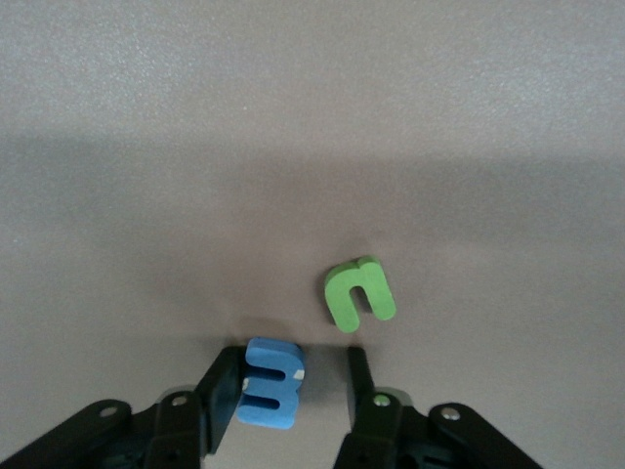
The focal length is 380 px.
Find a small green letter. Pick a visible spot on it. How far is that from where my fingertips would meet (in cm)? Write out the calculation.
Where the fingertips would meet: pixel (291, 381), depth ≈ 16.4 cm
Small green letter: pixel (365, 274), depth ≈ 13.5 cm
Ahead = object depth - fingertip depth = 13.5 - 16.4 = -2.9 cm
Right of the fingertips ≈ 2.8 cm
Down from the fingertips ≈ -5.0 cm
Distance = √(ahead² + right² + down²) = √((-2.9)² + 2.8² + (-5.0)²) = 6.4 cm
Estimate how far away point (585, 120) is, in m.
0.128
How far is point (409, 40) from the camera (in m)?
0.121
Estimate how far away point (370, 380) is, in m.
0.132
